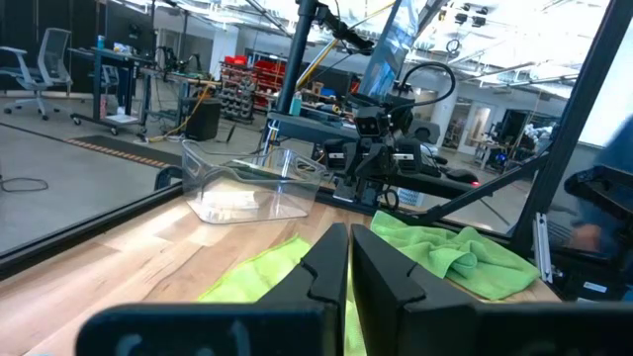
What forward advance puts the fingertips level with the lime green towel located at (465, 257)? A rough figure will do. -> 306 mm
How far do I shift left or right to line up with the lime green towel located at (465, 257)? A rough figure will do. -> 203 mm right
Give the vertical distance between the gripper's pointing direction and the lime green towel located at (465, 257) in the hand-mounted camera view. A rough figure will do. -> 210 mm down
